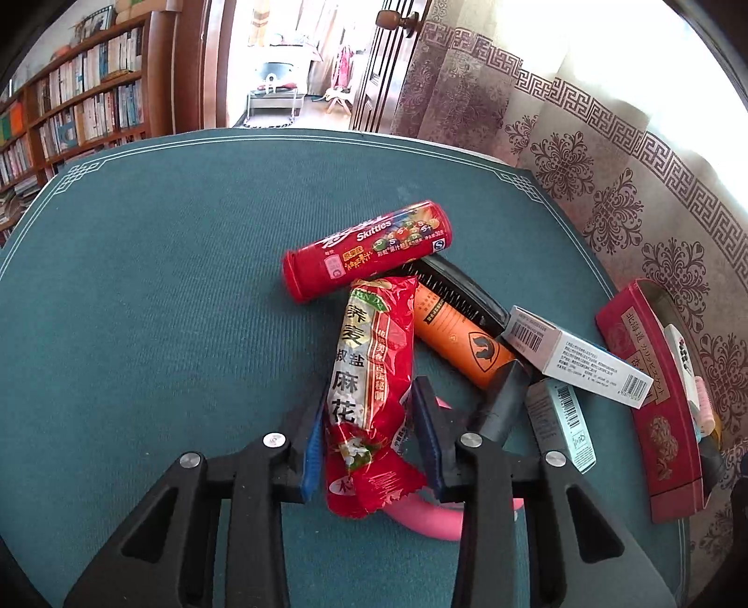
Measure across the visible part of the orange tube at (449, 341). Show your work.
Actual size: about 2.6 cm
Endpoints: (439, 354), (468, 319)
Size in the image = sqrt((468 - 439)^2 + (354 - 319)^2) = 45 px
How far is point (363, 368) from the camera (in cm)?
10.2
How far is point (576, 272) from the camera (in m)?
0.26
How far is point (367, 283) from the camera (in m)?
0.13
